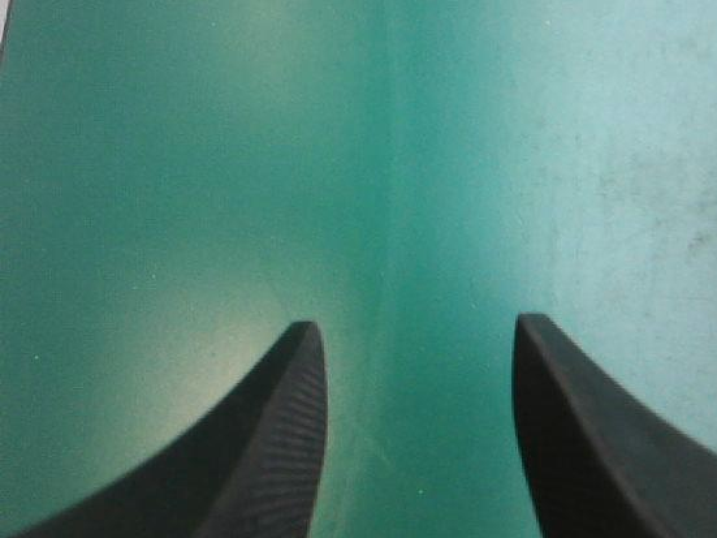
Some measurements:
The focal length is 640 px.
- gripper lateral delta to the teal-green cover at (392, 111): left 0.3 inches
- vertical aim offset for the teal-green cover at (392, 111), gripper frame: up 0.2 inches
- axial distance tip to the teal-green cover at (392, 111): 7.2 inches
